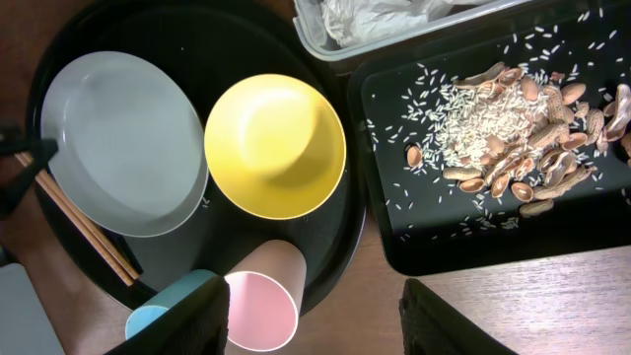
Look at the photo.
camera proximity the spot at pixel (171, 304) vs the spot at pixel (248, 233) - The spot at pixel (171, 304).
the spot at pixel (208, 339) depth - 0.080 meters.
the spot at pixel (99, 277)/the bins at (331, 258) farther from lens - The spot at pixel (99, 277).
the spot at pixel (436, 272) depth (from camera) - 0.274 meters.
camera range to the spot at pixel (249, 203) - 0.297 meters.
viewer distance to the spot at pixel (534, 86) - 0.258 meters.
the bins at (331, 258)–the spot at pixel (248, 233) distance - 0.092 meters.
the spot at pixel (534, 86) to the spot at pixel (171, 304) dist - 0.361 meters.
